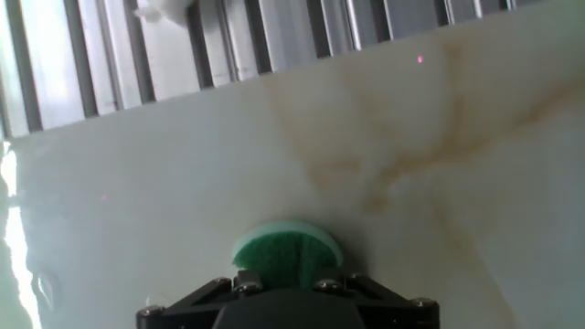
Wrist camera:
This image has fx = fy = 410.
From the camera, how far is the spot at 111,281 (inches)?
about 10.8 inches
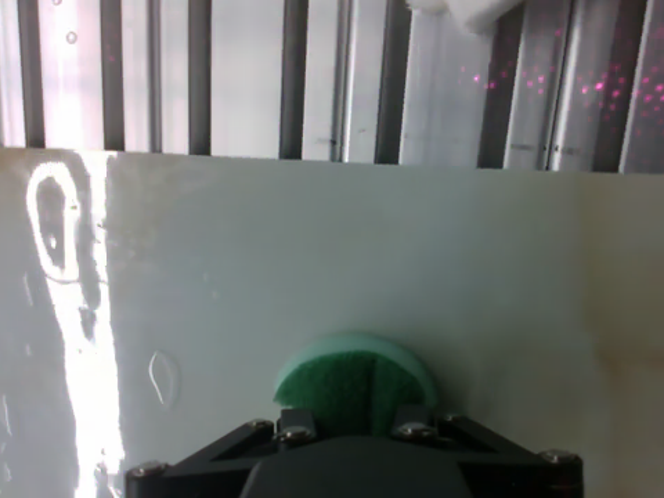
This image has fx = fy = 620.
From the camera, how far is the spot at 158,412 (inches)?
about 11.9 inches
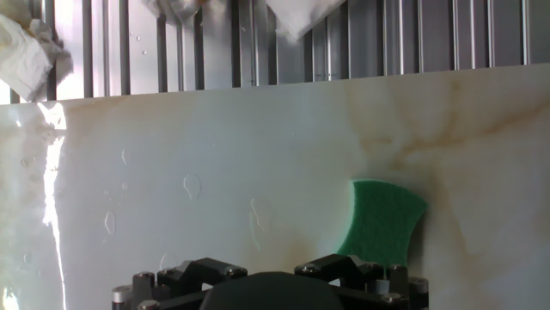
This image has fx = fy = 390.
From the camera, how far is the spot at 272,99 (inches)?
about 16.7 inches
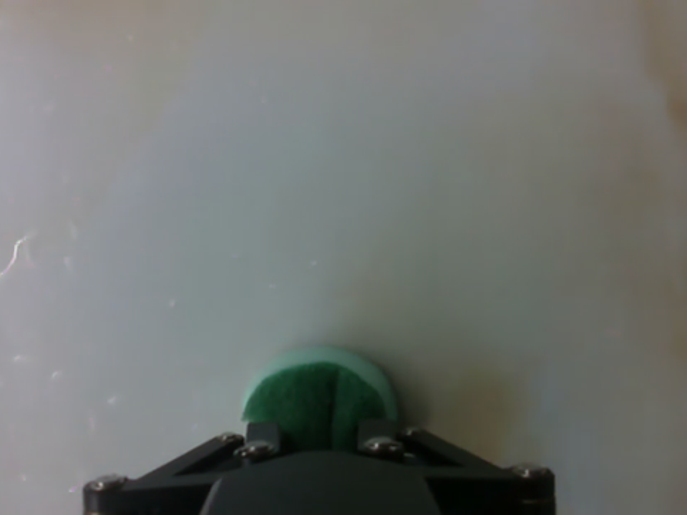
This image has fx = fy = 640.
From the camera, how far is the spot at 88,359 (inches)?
about 10.7 inches
